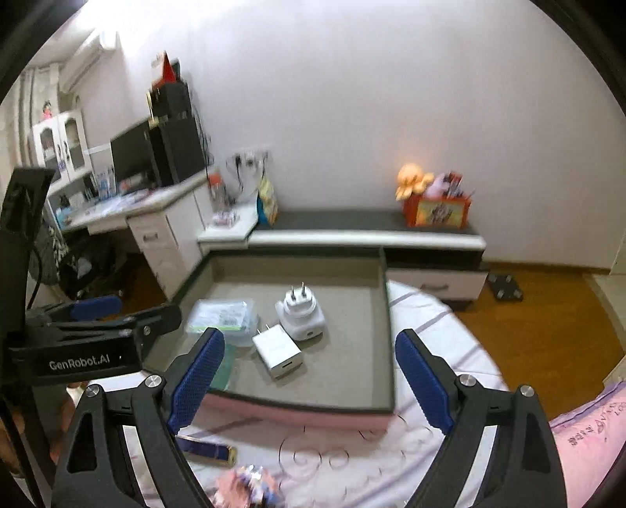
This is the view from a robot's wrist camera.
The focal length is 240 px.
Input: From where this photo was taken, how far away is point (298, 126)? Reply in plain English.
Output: Point (298, 126) sits 1.075 m from the camera.
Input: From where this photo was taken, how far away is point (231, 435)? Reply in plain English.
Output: Point (231, 435) sits 0.186 m from the camera.
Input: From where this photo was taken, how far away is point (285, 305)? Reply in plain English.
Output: Point (285, 305) sits 0.267 m from the camera.
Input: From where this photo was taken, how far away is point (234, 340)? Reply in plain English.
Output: Point (234, 340) sits 0.262 m from the camera.
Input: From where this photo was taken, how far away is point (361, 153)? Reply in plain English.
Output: Point (361, 153) sits 1.106 m from the camera.
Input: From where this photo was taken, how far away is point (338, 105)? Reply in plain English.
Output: Point (338, 105) sits 0.977 m from the camera.
